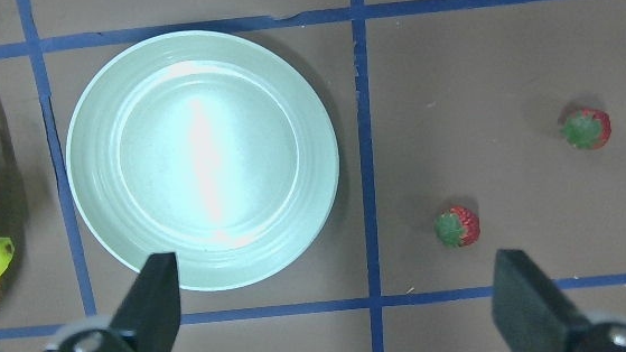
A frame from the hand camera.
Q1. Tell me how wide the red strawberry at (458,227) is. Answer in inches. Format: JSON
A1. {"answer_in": 1.3}

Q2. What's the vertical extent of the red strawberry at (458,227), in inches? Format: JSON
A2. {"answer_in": 1.2}

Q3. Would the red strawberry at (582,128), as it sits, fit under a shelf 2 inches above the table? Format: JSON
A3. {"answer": true}

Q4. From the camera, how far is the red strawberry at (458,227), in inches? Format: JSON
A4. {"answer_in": 15.4}

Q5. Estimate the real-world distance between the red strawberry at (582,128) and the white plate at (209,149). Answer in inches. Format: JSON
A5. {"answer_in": 10.8}

